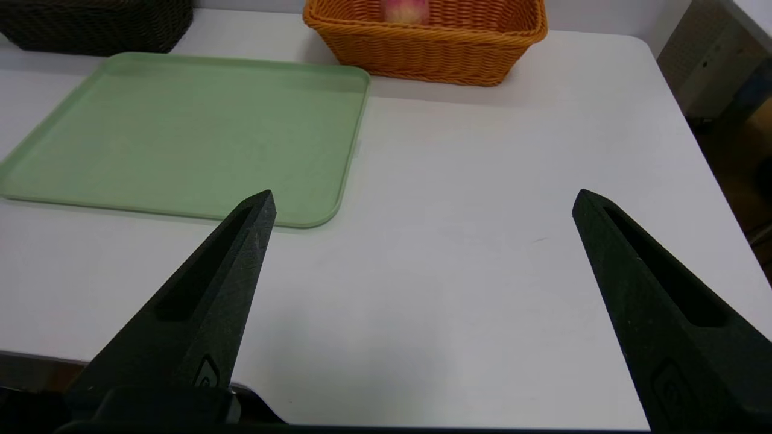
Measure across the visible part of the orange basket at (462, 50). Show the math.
Physical size: about 25.2 cm
Edges: (325, 43), (534, 43)
Size in pixels = 534 - 325 = 209 px
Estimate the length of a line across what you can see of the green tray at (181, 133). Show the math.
Physical size: about 37.9 cm
Edges: (45, 119), (353, 149)
Size in pixels = sqrt((353 - 45)^2 + (149 - 119)^2) = 309 px
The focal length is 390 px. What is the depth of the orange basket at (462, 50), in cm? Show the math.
Depth = focal length * physical size / size in pixels = 390 * 25.2 / 209 = 47.0 cm
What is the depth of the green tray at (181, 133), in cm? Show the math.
Depth = focal length * physical size / size in pixels = 390 * 37.9 / 309 = 47.8 cm
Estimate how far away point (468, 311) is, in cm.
33.8
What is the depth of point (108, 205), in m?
0.40
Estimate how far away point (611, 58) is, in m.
0.58
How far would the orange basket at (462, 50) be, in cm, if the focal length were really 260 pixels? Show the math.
Depth = focal length * physical size / size in pixels = 260 * 25.2 / 209 = 31.3 cm
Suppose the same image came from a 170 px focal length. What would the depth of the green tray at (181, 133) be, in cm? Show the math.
Depth = focal length * physical size / size in pixels = 170 * 37.9 / 309 = 20.9 cm
